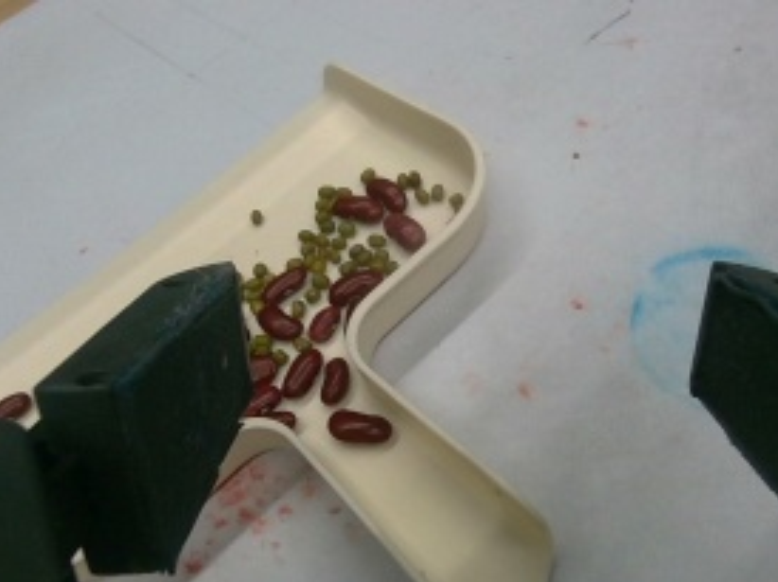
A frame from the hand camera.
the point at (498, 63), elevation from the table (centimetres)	0.0
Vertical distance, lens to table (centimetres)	14.4
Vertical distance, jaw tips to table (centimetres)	5.5
